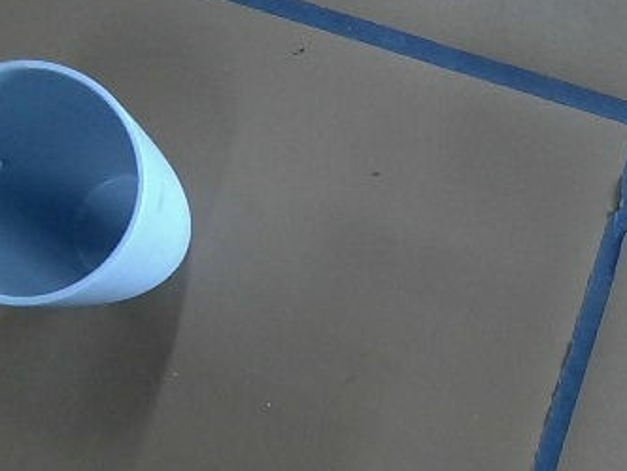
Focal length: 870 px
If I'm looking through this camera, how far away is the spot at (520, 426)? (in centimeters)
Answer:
Around 36.6 cm
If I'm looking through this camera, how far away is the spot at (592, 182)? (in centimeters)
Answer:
Around 37.7 cm
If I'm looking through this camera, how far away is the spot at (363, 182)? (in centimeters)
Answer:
Around 38.9 cm
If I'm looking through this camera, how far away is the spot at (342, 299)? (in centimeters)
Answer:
Around 38.2 cm
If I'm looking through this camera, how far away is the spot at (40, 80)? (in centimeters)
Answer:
Around 30.6 cm
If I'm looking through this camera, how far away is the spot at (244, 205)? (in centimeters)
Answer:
Around 39.3 cm
